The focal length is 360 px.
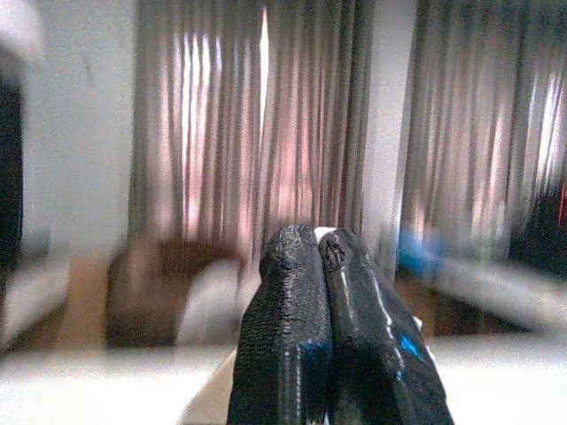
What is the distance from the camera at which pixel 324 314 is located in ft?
0.207

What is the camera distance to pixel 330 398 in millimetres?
60

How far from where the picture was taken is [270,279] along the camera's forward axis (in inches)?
2.75

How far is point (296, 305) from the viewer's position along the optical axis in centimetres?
6.3

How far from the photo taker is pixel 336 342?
0.201 feet

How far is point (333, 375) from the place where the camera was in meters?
0.061

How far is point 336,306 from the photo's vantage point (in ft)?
0.216

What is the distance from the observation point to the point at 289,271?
71mm
